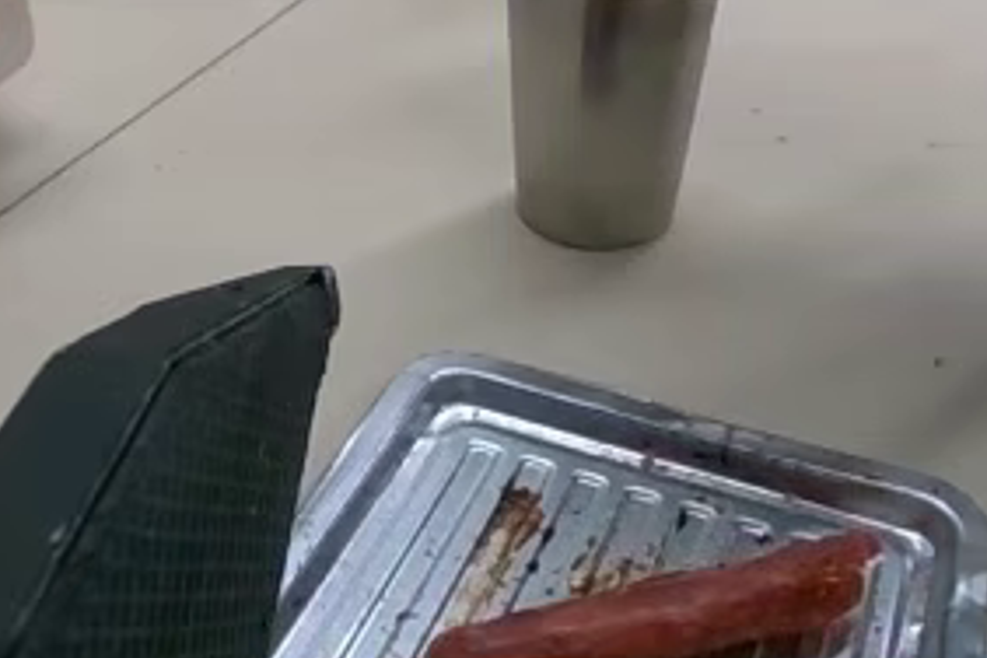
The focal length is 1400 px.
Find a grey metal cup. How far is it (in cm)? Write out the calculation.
Position in the image: (607, 57)
Endpoints: (511, 59), (695, 100)
Span in pixels = sqrt((695 - 511)^2 + (100 - 59)^2) = 189 px
Physical span ≈ 5.1 cm
Distance from the camera = focal length * physical span / span in pixels = 1400 * 5.1 / 189 = 37.8 cm
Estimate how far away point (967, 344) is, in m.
0.373
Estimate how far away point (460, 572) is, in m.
0.286
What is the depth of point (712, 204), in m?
0.420
